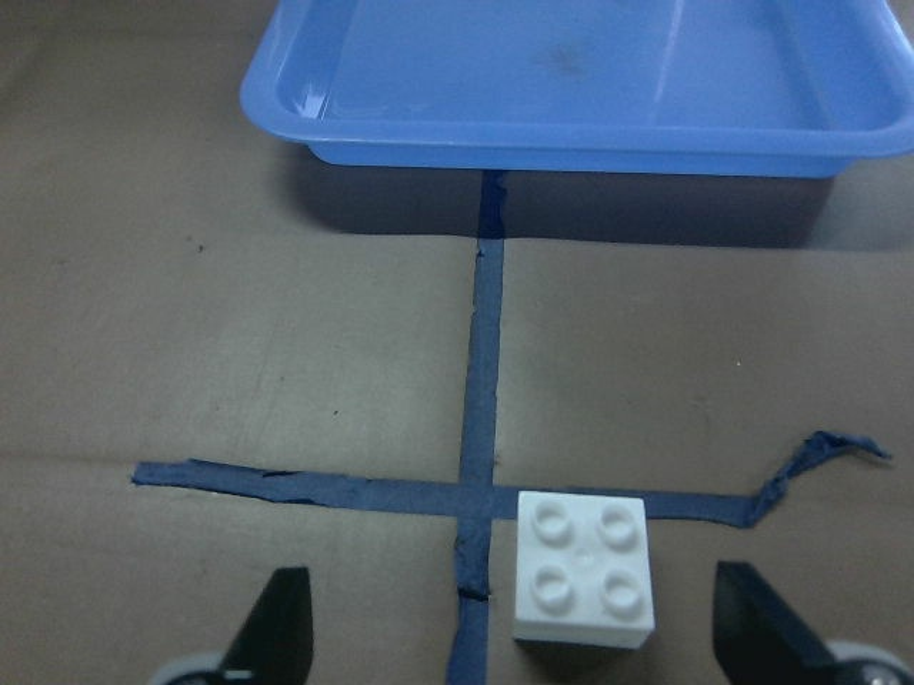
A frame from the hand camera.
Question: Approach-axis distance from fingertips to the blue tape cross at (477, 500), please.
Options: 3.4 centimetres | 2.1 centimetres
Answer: 3.4 centimetres

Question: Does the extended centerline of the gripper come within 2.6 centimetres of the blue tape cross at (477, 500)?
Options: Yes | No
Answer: Yes

